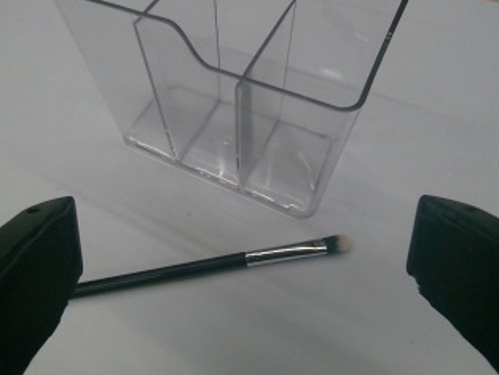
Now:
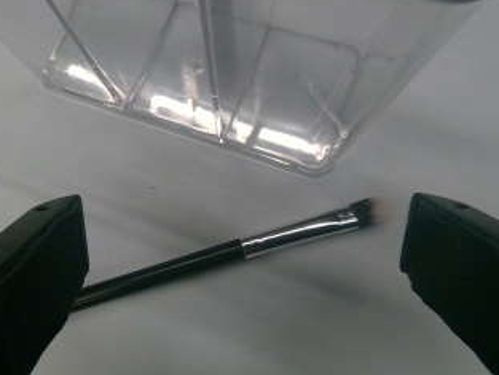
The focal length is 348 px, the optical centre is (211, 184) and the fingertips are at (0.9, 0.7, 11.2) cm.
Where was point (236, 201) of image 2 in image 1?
[245, 228]
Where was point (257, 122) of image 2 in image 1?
[264, 179]
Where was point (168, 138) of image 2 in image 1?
[203, 183]
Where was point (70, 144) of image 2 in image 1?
[136, 180]
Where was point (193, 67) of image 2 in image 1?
[225, 140]
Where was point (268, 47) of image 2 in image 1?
[276, 132]
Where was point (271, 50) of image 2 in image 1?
[278, 135]
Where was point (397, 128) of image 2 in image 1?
[359, 191]
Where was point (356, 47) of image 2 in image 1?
[331, 137]
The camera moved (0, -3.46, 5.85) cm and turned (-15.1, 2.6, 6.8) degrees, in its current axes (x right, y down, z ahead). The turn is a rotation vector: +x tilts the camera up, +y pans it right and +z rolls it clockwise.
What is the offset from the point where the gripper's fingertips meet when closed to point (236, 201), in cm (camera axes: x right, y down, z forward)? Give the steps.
Same point in image 1: (245, 228)
Lens distortion: small
With the camera's turn undone = (245, 228) rotated by (15.1, -2.6, -6.8) degrees = (229, 133)
Parallax in y = 133 - 201 = -68 px
Pixels from centre = 133 - 184 = -51 px
Depth = (focal length · move down - pixels from centre · move ahead) / parallax = (348 · (-3.46) - (-51) · 5.85) / (-68) = (-1204.08 - (-298.35)) / (-68) = -905.73 / (-68) = 13.3 cm
Right of the camera = (x - centre x) · depth / focal length = (236 - 211) · 13.3 / 348 = 1.0 cm
Down from the camera = (y - centre y) · depth / focal length = (201 - 184) · 13.3 / 348 = 0.6 cm
From the fingertips = (right, down, depth) - fingertips = (1.0, 0.6, 13.3) - (0.9, 0.7, 11.2) = (0.1, -0.1, 2.1) cm
If I closed now, would that point be between the fingertips? no
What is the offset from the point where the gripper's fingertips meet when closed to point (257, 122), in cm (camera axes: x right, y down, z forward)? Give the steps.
Same point in image 1: (264, 179)
Lens distortion: small
With the camera's turn undone = (264, 179) rotated by (15.1, -2.6, -6.8) degrees = (243, 80)
Parallax in y = 80 - 122 = -42 px
Pixels from centre = 80 - 184 = -104 px
Depth = (focal length · move down - pixels from centre · move ahead) / parallax = (348 · (-3.46) - (-104) · 5.85) / (-42) = (-1204.08 - (-608.4)) / (-42) = -595.68 / (-42) = 14.2 cm
Right of the camera = (x - centre x) · depth / focal length = (257 - 211) · 14.2 / 348 = 1.9 cm
Down from the camera = (y - centre y) · depth / focal length = (122 - 184) · 14.2 / 348 = -2.5 cm
From the fingertips = (right, down, depth) - fingertips = (1.9, -2.5, 14.2) - (0.9, 0.7, 11.2) = (1.0, -3.2, 3.0) cm
If I closed now, would that point be between the fingertips? no
